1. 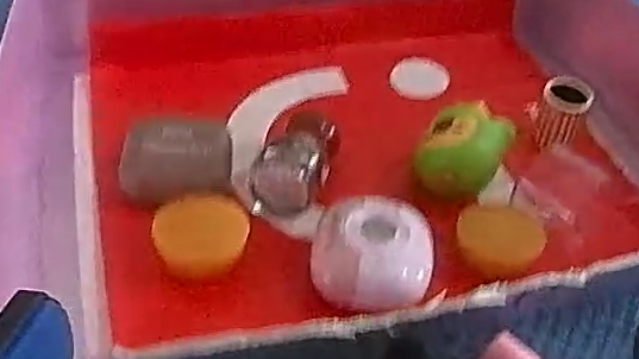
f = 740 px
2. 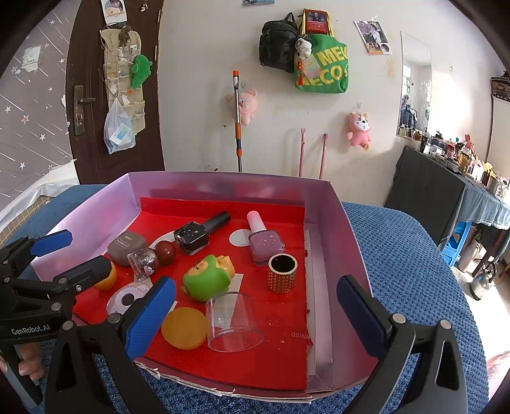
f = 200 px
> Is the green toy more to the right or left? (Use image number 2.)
left
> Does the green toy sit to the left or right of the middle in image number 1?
right
